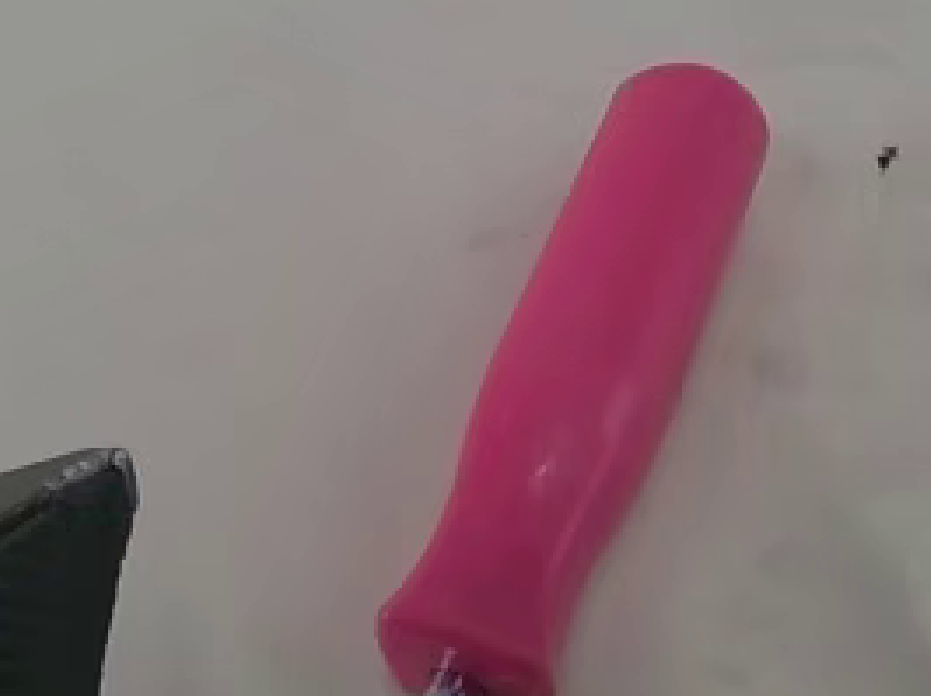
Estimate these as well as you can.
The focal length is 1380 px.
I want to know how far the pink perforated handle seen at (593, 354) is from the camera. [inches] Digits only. 5.8
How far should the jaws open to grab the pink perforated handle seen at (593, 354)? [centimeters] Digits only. 2.0
